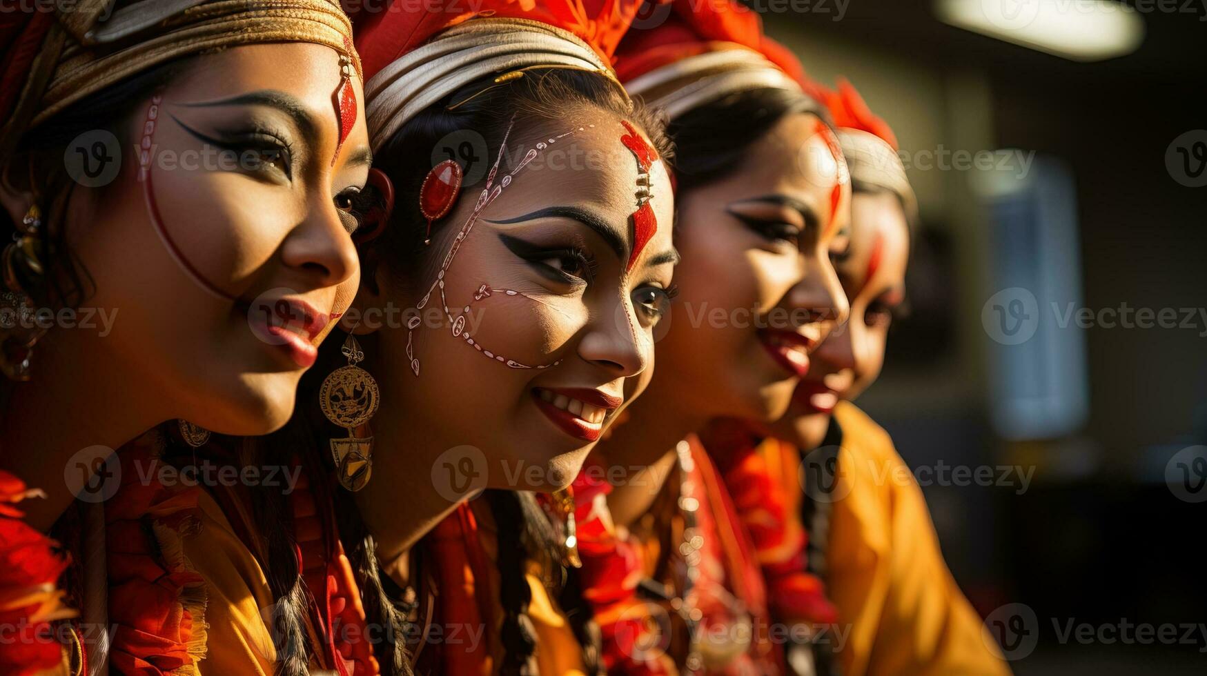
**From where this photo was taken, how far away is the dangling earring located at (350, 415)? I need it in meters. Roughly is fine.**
0.75 m

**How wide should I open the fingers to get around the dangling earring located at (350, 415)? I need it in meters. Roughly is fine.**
0.02 m

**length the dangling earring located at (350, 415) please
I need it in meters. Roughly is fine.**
0.07 m

